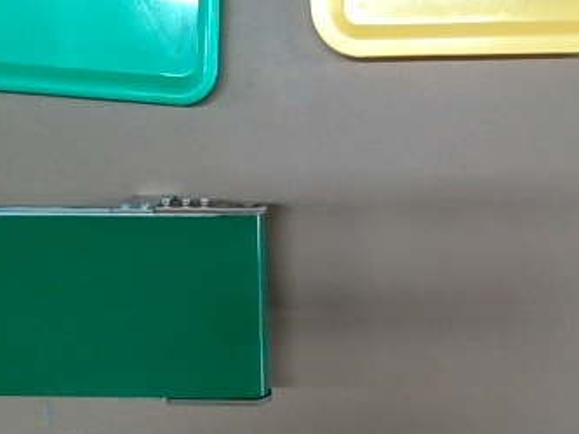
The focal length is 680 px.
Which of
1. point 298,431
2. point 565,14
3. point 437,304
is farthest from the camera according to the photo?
point 298,431

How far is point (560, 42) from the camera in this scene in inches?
19.89

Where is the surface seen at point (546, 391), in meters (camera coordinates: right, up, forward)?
(0.232, -0.158, 0.580)

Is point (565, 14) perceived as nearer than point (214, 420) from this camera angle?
Yes

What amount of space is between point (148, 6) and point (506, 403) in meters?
0.46

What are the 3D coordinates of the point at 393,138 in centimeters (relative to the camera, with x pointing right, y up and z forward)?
(8.7, 6.5, 55.2)

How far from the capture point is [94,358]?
54.6cm

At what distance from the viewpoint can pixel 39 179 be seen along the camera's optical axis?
595 millimetres

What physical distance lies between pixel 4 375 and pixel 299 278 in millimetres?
246

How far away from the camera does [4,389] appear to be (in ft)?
1.84

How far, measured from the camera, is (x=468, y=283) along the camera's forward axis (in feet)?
1.87

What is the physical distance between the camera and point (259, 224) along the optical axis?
0.52m

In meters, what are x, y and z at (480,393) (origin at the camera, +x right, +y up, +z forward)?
(0.173, -0.160, 0.588)

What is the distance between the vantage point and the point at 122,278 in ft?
1.74

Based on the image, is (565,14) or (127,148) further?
(127,148)

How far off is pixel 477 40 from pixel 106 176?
32.3 cm

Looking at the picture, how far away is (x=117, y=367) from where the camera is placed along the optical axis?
1.788ft

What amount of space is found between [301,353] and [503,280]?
0.19 metres

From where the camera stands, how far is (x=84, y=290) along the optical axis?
0.54m

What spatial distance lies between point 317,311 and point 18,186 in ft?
0.90

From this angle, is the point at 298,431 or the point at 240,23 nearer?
the point at 240,23

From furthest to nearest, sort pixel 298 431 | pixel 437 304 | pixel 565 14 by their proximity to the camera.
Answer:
pixel 298 431, pixel 437 304, pixel 565 14

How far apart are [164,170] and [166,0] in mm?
136
